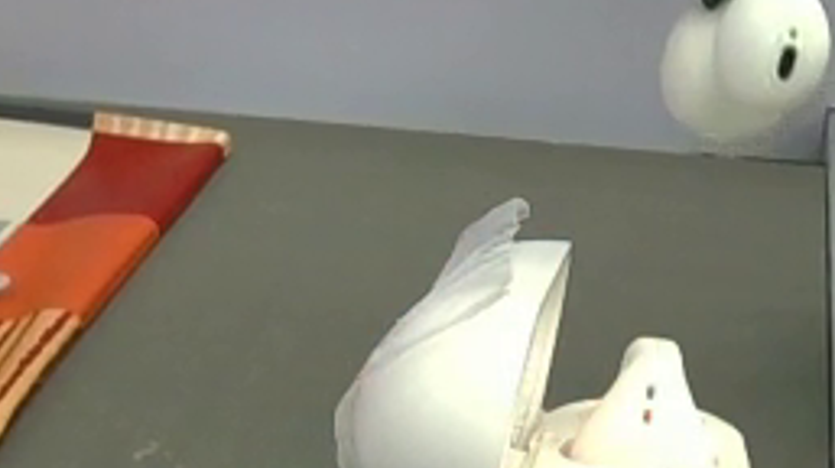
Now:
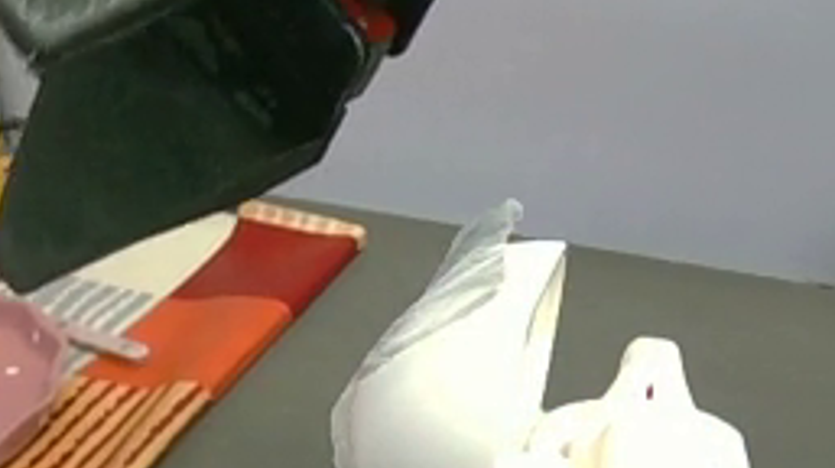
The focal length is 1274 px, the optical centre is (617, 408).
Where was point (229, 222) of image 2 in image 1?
[83, 138]
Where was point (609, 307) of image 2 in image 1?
[489, 195]
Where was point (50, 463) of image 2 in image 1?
out of view
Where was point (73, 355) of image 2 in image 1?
out of view
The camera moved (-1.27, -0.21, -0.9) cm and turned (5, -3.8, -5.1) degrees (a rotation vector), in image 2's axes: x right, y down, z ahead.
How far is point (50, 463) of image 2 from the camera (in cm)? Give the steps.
In image 1: out of view, so can't triangulate
Depth by eye ≈ 61.7 cm
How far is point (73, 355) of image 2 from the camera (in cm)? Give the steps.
In image 1: out of view, so can't triangulate
Depth by eye ≈ 69.4 cm
